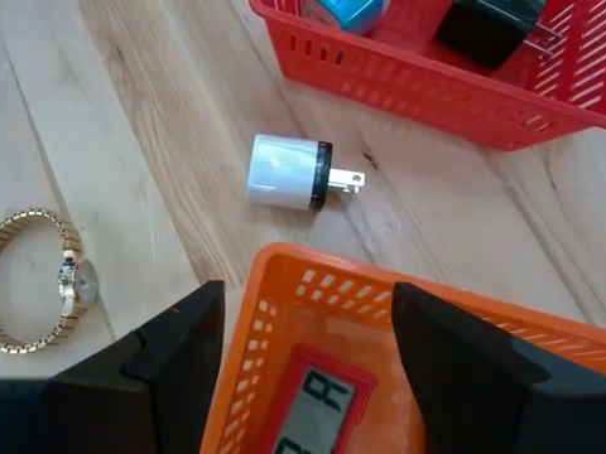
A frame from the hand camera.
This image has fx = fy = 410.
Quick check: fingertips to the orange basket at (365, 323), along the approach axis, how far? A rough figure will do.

61 mm

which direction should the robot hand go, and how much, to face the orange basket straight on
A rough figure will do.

right by 32 mm / down by 49 mm

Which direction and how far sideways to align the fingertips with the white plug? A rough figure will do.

left by 2 mm

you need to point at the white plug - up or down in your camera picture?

up

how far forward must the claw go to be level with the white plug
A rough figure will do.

74 mm

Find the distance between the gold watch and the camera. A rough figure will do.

189 mm

